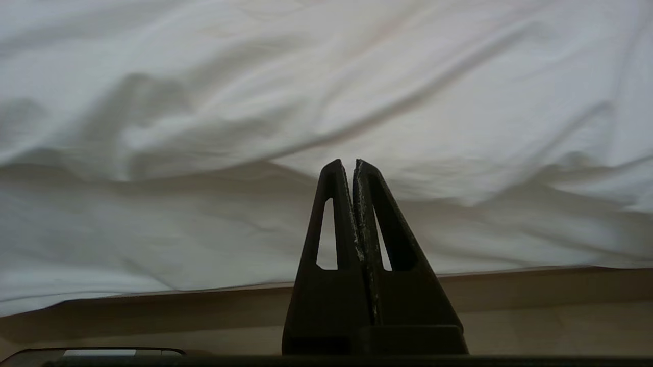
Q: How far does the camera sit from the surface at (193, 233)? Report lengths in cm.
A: 39.8 cm.
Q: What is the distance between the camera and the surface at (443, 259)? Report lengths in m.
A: 0.426 m.
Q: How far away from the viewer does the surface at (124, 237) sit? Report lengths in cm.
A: 40.0 cm.
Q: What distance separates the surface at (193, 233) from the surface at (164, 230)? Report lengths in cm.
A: 3.5 cm.
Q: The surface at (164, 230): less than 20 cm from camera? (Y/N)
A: N.
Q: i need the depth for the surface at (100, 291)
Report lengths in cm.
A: 45.1 cm.
